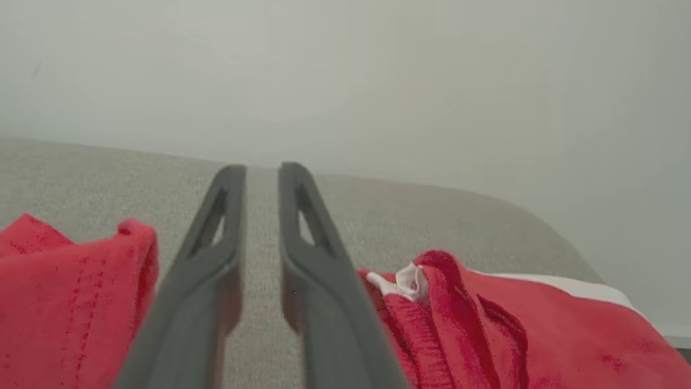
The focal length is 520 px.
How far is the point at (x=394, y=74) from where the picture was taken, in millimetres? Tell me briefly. Roughly 560 mm from the viewpoint.
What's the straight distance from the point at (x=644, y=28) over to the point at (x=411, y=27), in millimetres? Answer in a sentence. That's roughly 255 mm.
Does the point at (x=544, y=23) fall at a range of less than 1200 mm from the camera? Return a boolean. true
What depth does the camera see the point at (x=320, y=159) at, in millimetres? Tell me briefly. About 598 mm.
